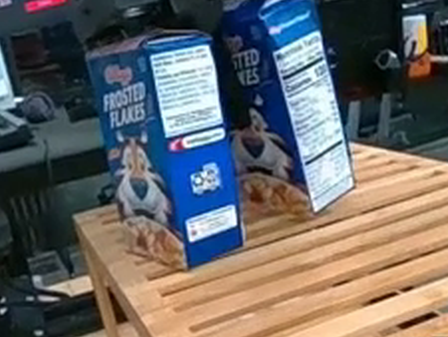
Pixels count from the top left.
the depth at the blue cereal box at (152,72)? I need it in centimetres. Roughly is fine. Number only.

33

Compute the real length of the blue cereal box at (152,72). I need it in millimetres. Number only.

125

